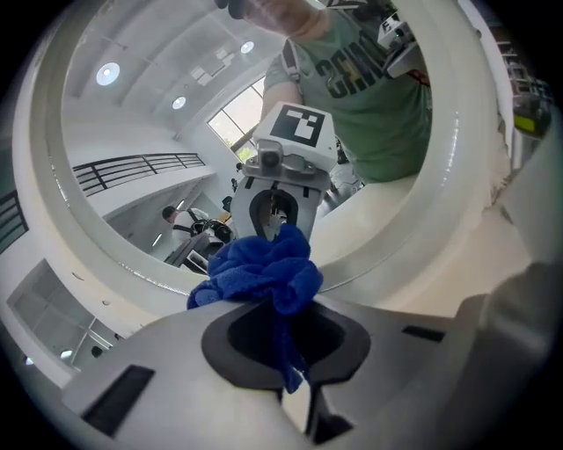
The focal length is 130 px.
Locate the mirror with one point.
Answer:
(176, 133)

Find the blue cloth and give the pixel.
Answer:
(260, 273)

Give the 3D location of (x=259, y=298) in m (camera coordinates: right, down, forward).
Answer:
(-0.015, 0.050, 0.083)

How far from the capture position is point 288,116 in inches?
4.60

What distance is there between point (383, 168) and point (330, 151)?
44.1cm

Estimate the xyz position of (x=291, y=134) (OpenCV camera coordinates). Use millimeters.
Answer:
(10, -87, 114)

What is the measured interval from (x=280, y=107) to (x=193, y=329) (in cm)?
20.0

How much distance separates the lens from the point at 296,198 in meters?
0.13

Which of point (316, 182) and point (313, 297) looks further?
point (316, 182)

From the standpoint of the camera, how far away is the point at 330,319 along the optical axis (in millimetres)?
61

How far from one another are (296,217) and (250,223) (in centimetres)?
4.3

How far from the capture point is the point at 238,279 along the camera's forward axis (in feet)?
0.29

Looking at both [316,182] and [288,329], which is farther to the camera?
[316,182]

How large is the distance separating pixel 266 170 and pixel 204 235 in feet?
2.68

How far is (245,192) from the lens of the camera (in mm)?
128

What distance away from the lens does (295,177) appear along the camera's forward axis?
0.420 feet

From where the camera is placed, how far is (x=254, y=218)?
0.398 ft

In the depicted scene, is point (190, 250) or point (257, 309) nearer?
point (257, 309)

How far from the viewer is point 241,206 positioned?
124 mm
